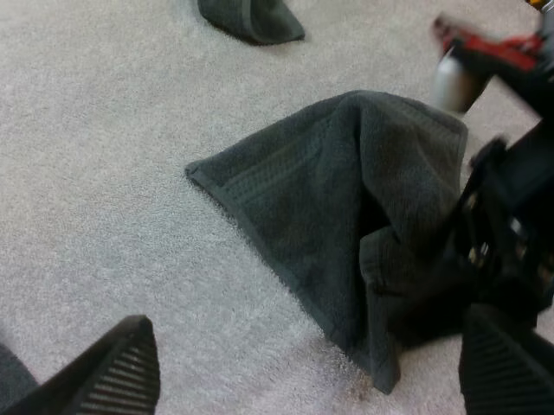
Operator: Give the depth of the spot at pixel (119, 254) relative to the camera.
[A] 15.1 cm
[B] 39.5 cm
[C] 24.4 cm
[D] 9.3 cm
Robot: [B] 39.5 cm
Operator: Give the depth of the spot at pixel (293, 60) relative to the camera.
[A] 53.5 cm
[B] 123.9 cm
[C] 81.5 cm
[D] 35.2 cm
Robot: [A] 53.5 cm
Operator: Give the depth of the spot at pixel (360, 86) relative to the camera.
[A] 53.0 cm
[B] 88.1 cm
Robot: [A] 53.0 cm
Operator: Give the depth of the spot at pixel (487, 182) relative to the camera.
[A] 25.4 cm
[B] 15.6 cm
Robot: [A] 25.4 cm
